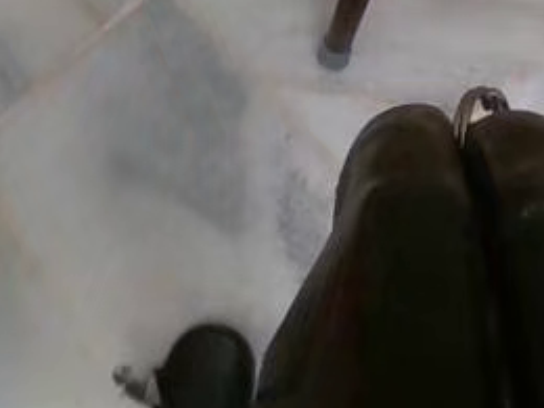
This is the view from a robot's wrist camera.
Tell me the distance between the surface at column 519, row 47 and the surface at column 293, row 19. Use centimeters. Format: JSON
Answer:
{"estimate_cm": 18.8}
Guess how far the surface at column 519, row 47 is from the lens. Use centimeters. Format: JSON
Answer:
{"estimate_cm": 66.6}
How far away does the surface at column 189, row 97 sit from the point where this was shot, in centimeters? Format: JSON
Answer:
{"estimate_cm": 67.3}
